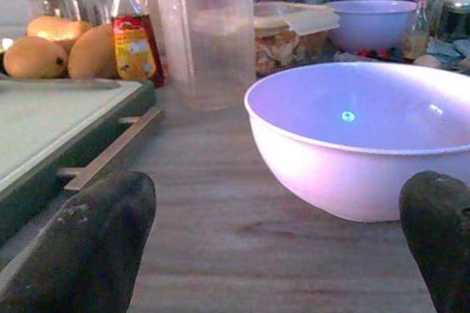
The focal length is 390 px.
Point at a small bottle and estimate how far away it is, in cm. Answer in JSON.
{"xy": [137, 55], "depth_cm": 42.1}
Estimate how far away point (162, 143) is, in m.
0.311
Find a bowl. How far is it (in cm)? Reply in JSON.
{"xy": [344, 132], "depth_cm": 26.1}
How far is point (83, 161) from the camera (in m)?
0.273
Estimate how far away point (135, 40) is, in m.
0.416
